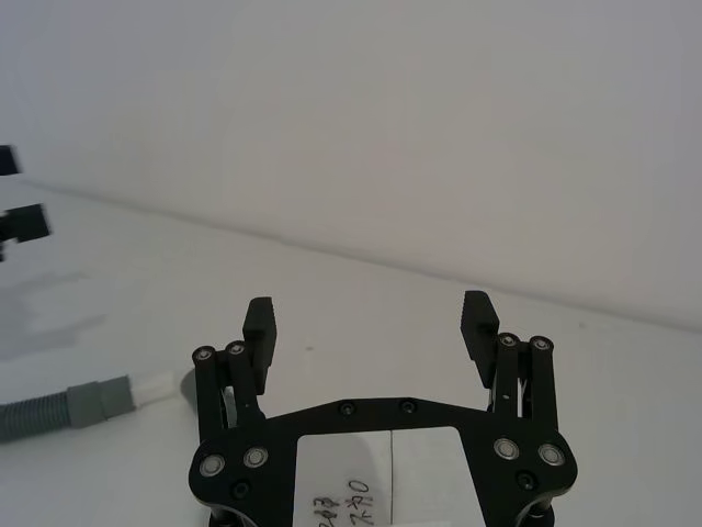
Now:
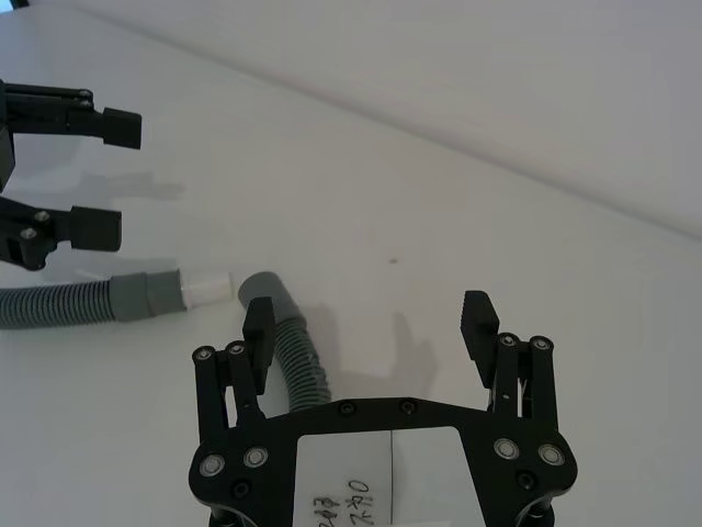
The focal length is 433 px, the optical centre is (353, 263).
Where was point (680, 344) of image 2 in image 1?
hidden
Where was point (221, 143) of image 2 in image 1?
[151, 274]
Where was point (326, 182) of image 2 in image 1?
[246, 291]
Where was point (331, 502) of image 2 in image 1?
on the gripper
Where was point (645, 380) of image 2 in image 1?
hidden
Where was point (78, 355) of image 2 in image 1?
[35, 467]
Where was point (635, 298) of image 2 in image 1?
hidden
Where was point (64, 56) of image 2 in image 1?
out of view
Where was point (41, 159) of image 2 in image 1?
out of view
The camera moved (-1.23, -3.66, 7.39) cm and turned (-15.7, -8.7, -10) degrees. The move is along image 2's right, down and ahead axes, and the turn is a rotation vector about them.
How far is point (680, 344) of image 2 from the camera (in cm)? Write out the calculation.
Match in image 1: hidden, so can't triangulate
Depth: about 28.0 cm
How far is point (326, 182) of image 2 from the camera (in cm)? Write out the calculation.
Match in image 1: (246, 291)
Lens distortion: small
Without the rotation = (246, 291) rotated by (15.7, 8.7, 10) degrees = (319, 159)
Shift in y = 159 - 182 = -23 px
Pixels from centre = 159 - 263 = -104 px
Depth = (focal length * move down - pixels from centre * move ahead) / shift = (433 * (-3.66) - (-104) * 7.39) / (-23) = (-1584.78 - (-768.56)) / (-23) = -816.22 / (-23) = 35.5 cm
